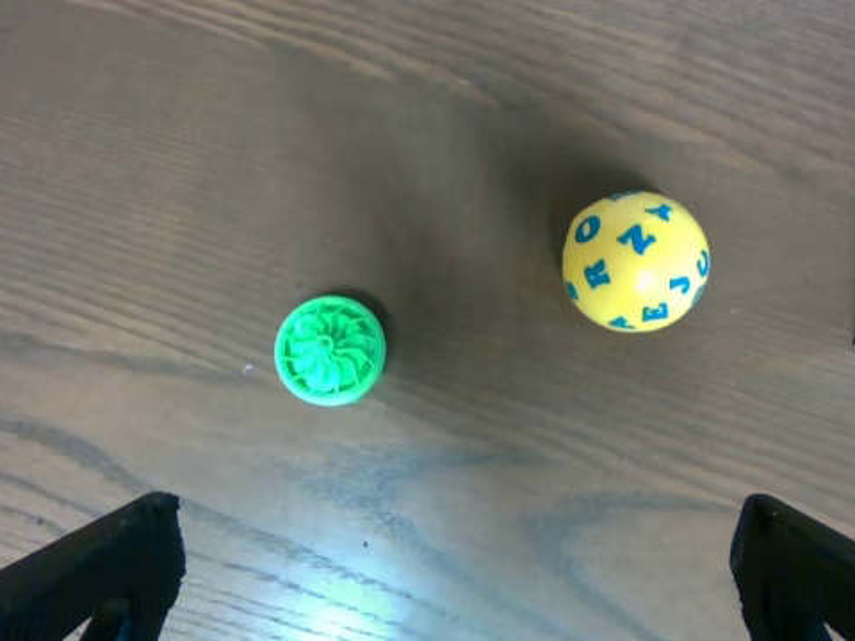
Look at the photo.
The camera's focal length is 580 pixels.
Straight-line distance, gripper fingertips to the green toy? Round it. 18 cm
